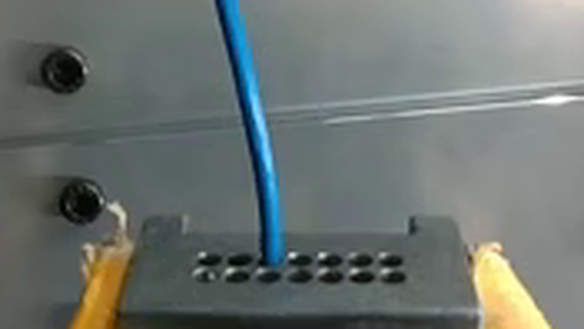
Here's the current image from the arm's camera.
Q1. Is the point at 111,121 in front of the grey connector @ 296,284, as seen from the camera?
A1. Nope

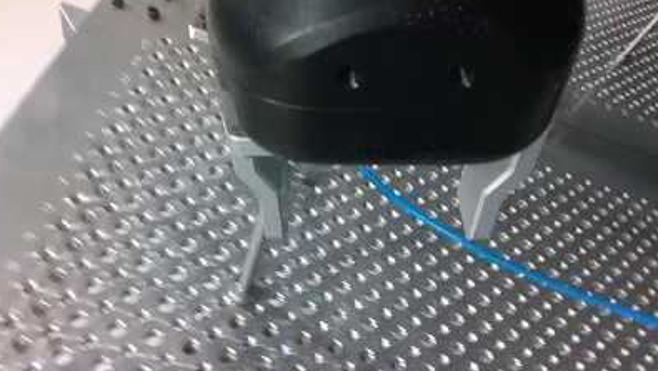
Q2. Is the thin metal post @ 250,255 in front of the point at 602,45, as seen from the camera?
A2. Yep

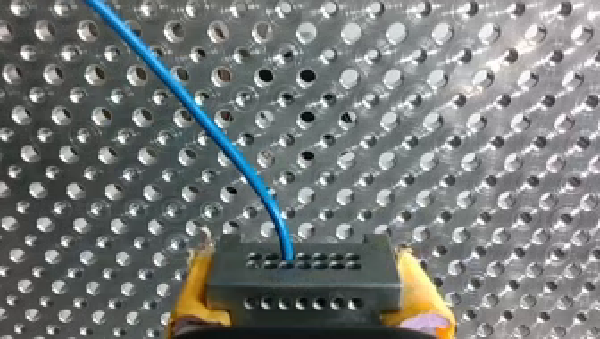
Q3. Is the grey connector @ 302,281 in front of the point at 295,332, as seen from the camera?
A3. Nope

